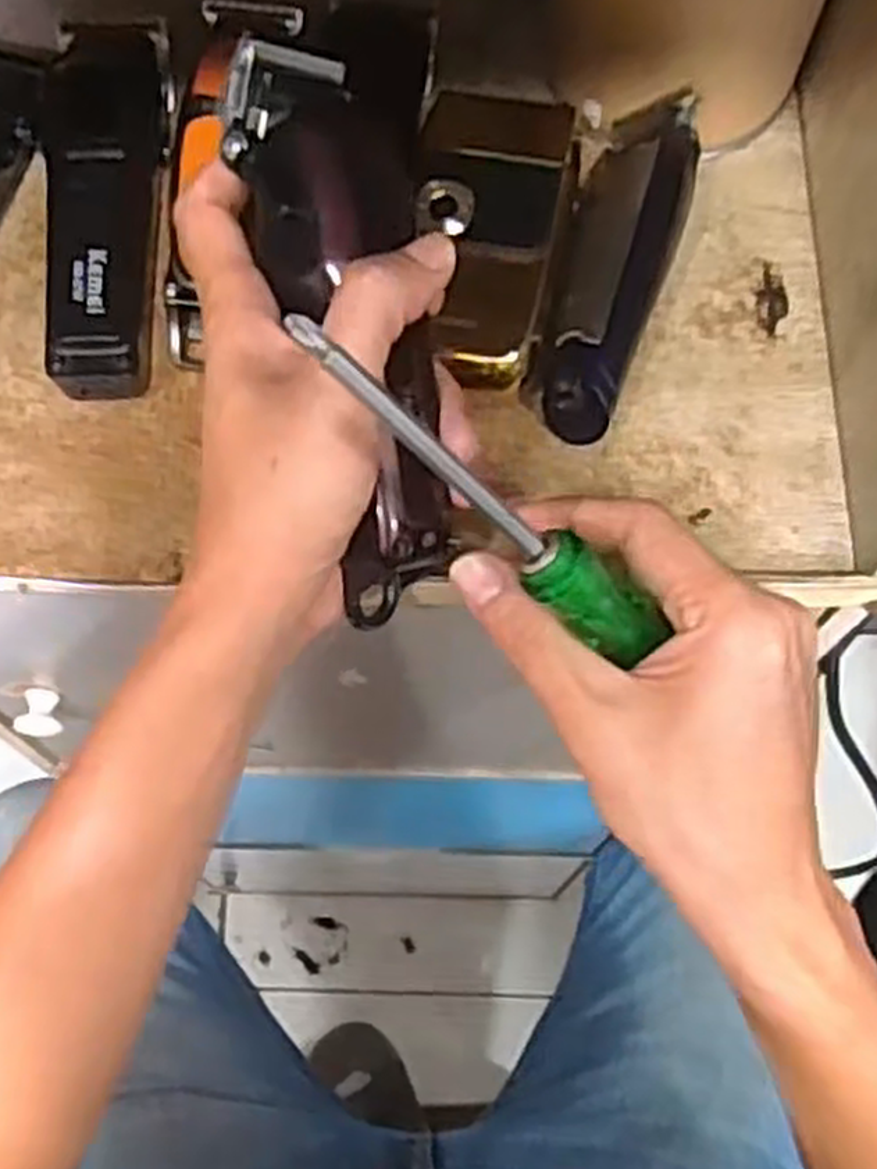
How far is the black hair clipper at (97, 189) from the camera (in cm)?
42.5
